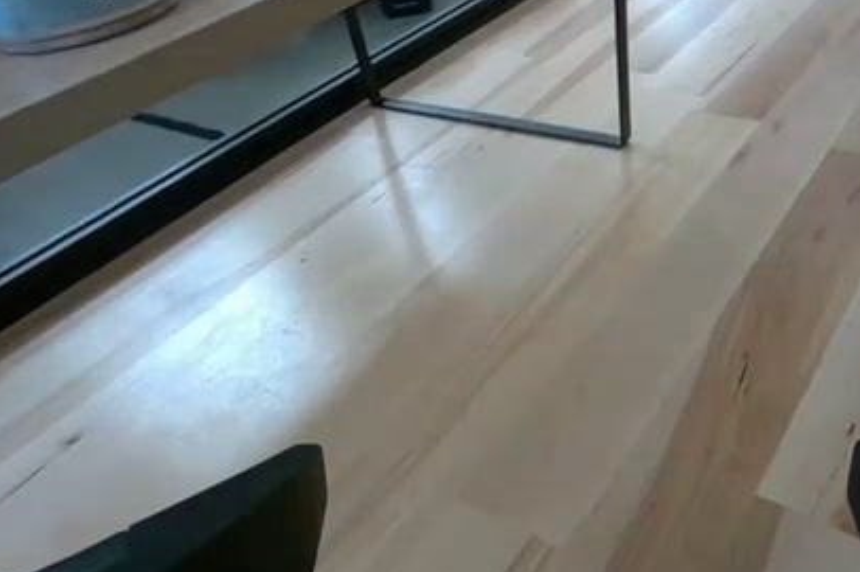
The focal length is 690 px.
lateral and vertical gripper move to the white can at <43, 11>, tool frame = 13.2 cm left / 7.9 cm up
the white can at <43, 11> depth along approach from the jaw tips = 9.3 cm
